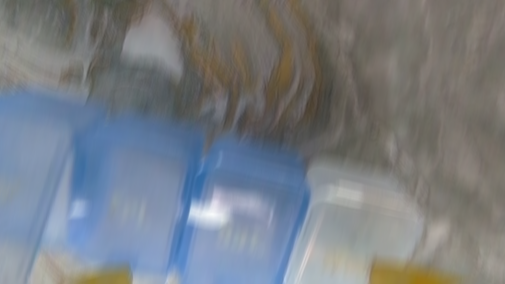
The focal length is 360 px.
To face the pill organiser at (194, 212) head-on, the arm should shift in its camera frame up.
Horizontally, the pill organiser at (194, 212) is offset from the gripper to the left.
